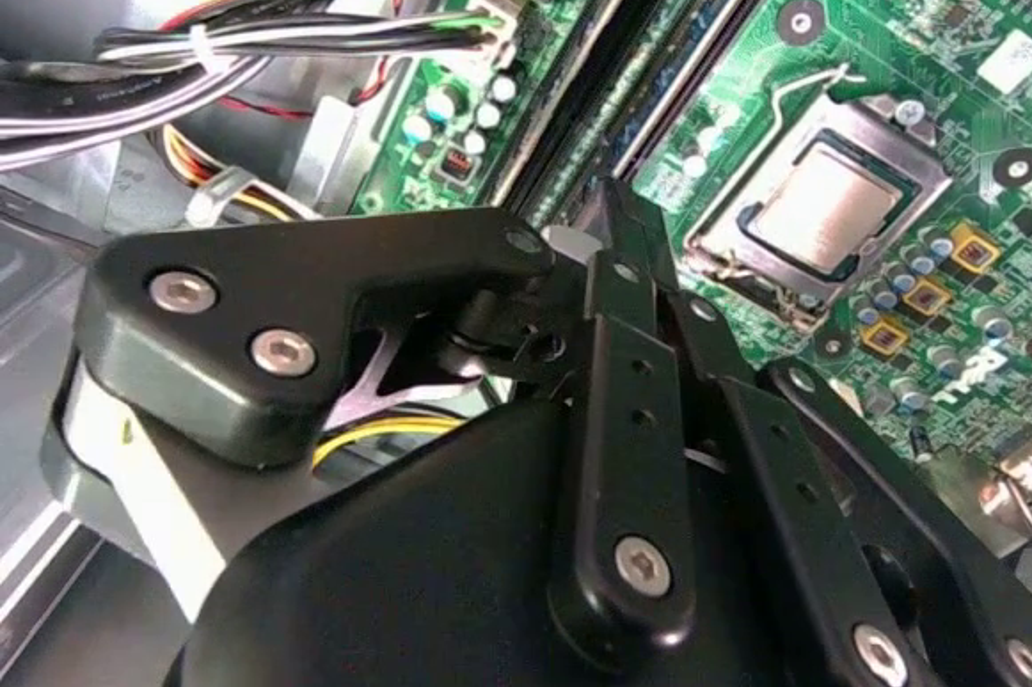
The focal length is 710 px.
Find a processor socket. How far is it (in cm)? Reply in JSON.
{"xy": [807, 217], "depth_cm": 19.9}
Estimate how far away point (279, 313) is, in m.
0.076
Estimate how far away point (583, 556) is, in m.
0.062
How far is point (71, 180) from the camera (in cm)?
17.1
